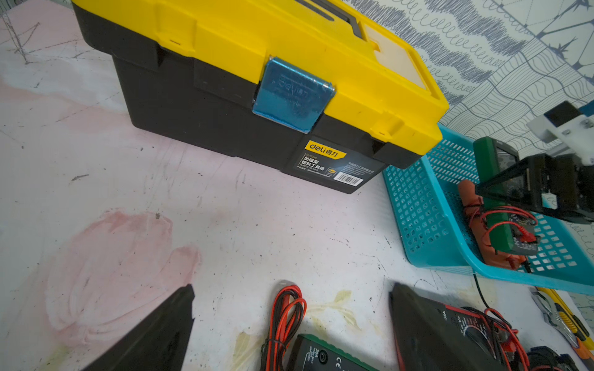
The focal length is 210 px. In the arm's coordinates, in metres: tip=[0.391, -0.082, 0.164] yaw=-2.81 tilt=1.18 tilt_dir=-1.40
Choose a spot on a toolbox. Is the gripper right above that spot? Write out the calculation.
Toolbox: pixel (257, 48)
Spot straight below the gripper: (237, 331)
Gap right in the picture: about -0.040 m, ignoring height (the point only appears right of the landing spot because of the viewpoint)
Gap up in the picture: about 0.164 m
Picture right, in the arm's axes = (cos(yaw), sin(yaw)) = (cos(-2.81), sin(-2.81)) = (-0.946, -0.326)
Picture up, in the arm's axes = (-sin(yaw), cos(yaw)) = (0.326, -0.946)
Move = gap right * picture right + gap up * picture up = -0.040 * (-0.946, -0.326) + 0.164 * (0.326, -0.946) = (0.091, -0.142) m
New position = tip + move = (0.391, -0.082) + (0.091, -0.142) = (0.482, -0.224) m
Length of the move = sqrt(0.091^2 + (-0.142)^2) = 0.169 m
Lined up (within 0.02 m)? 0.169 >= 0.02, so no
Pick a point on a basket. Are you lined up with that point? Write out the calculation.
Basket: pixel (418, 209)
Spot straight below the gripper: (237, 331)
Gap right in the picture: about 0.237 m
Gap up in the picture: about 0.146 m
Picture right, in the arm's axes = (cos(yaw), sin(yaw)) = (cos(-2.81), sin(-2.81)) = (-0.946, -0.326)
Picture up, in the arm's axes = (-sin(yaw), cos(yaw)) = (0.326, -0.946)
Move = gap right * picture right + gap up * picture up = 0.237 * (-0.946, -0.326) + 0.146 * (0.326, -0.946) = (-0.177, -0.215) m
New position = tip + move = (0.391, -0.082) + (-0.177, -0.215) = (0.214, -0.297) m
Length of the move = sqrt((-0.177)^2 + (-0.215)^2) = 0.278 m
Lined up (within 0.02 m)? 0.278 >= 0.02, so no
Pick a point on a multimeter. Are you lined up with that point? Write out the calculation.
Multimeter: pixel (501, 229)
Spot straight below the gripper: (237, 331)
Gap right in the picture: about 0.371 m
Gap up in the picture: about 0.126 m
Picture right, in the arm's axes = (cos(yaw), sin(yaw)) = (cos(-2.81), sin(-2.81)) = (-0.946, -0.326)
Picture up, in the arm's axes = (-sin(yaw), cos(yaw)) = (0.326, -0.946)
Move = gap right * picture right + gap up * picture up = 0.371 * (-0.946, -0.326) + 0.126 * (0.326, -0.946) = (-0.310, -0.240) m
New position = tip + move = (0.391, -0.082) + (-0.310, -0.240) = (0.081, -0.322) m
Length of the move = sqrt((-0.310)^2 + (-0.240)^2) = 0.392 m
Lined up (within 0.02 m)? 0.392 >= 0.02, so no
